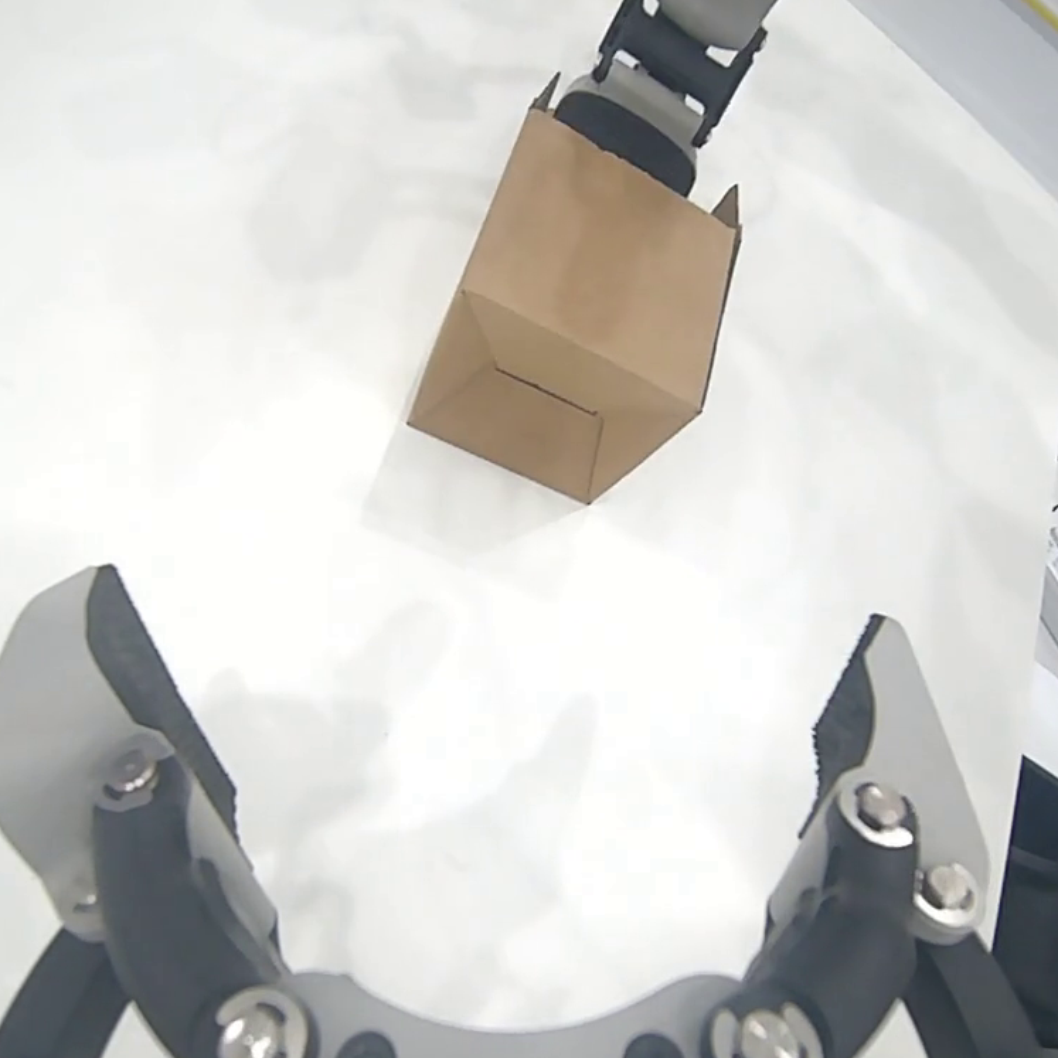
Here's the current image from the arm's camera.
- What's the minimum gripper opening that fits around the cardboard seen at <575, 346>?
- 8.2 centimetres
